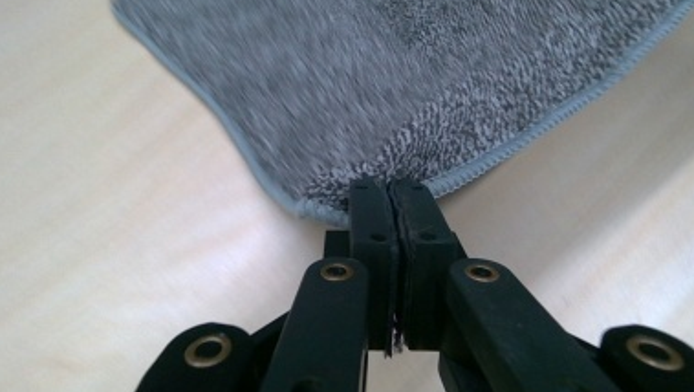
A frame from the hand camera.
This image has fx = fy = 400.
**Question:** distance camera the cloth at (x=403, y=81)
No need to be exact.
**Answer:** 19 centimetres or so.

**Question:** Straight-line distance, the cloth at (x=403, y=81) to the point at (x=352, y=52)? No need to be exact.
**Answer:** About 3 centimetres.

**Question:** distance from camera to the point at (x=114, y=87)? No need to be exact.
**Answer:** I'd say 23 centimetres.

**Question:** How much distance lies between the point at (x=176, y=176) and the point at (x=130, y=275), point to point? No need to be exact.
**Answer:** ~5 centimetres

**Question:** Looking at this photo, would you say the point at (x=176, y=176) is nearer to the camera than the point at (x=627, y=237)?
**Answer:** No

